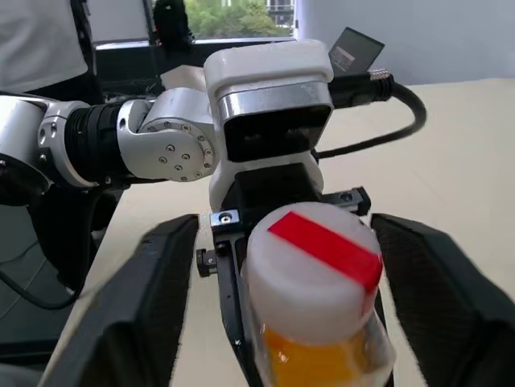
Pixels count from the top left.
Question: To grasp the white cap at pixel [314, 262], what opening width is needed?
Answer: About 3.6 cm across.

Question: Camera distance of the white cap at pixel [314, 262]?
Answer: The white cap at pixel [314, 262] sits about 8.7 cm away.

